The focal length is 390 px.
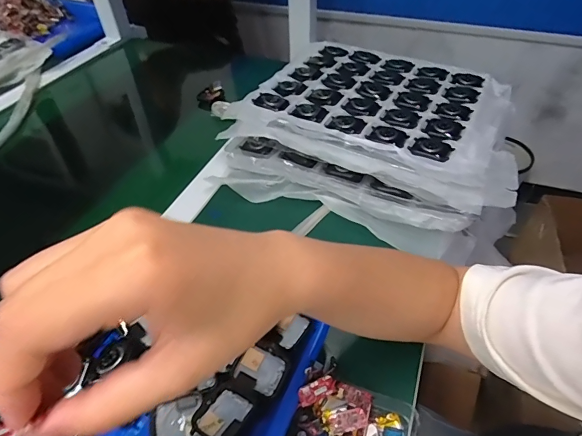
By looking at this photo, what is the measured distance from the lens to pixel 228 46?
3.687 feet

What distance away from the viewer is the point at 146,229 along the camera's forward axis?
0.477 ft

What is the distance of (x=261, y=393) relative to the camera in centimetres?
30.7

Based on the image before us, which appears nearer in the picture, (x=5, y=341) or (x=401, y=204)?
(x=5, y=341)

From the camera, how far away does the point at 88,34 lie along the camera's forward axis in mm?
842

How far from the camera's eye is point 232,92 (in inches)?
49.13

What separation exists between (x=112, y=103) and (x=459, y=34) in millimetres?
1382

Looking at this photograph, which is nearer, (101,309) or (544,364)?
(101,309)

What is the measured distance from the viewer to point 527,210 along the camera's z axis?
3.960 feet

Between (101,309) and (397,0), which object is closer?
(101,309)

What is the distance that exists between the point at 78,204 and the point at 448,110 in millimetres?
2008

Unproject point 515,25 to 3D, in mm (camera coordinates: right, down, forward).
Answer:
(465, -400, 795)

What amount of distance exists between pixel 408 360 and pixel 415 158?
21.1cm

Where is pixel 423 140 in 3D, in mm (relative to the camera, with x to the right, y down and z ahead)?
(152, -89, 446)

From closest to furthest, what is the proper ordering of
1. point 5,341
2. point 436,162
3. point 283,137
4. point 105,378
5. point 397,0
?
point 5,341 → point 105,378 → point 436,162 → point 283,137 → point 397,0

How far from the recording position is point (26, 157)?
1.84 metres

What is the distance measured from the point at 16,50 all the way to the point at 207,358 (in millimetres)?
839

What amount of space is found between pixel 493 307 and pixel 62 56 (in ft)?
2.86

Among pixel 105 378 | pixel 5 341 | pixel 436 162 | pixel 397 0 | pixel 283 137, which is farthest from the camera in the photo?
pixel 397 0

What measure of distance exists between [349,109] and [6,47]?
667 millimetres

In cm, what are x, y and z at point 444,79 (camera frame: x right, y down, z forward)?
(20.8, -18.7, 52.3)

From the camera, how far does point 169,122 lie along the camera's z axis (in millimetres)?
1199

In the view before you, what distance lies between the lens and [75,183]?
192.4cm
